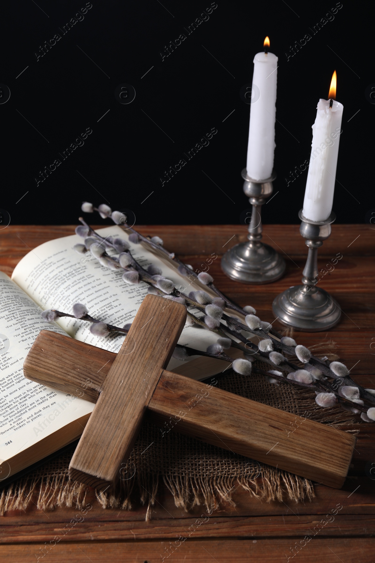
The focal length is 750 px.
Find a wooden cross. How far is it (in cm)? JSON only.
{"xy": [172, 400], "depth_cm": 51.6}
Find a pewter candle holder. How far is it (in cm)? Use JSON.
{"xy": [307, 295], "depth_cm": 64.0}
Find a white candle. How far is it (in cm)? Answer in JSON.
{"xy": [323, 159], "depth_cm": 57.7}
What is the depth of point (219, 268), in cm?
71.5
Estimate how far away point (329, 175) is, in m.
0.583
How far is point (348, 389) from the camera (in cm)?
53.0
